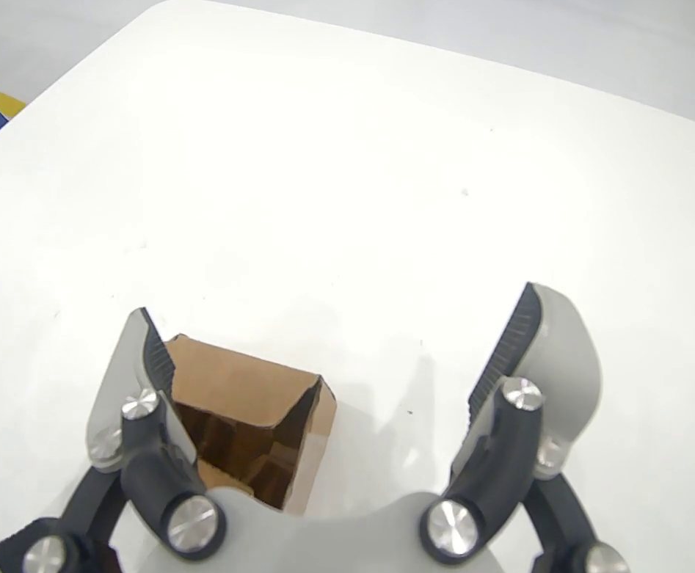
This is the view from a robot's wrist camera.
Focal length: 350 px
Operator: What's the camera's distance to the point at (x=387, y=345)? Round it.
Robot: 25 centimeters.
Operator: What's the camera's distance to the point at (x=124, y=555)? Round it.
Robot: 19 centimeters.
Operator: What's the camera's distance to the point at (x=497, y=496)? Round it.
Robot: 6 centimeters.
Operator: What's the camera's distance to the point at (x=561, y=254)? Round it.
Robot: 28 centimeters.
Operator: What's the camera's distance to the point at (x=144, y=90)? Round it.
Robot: 39 centimeters.
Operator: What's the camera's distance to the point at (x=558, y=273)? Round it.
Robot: 27 centimeters.
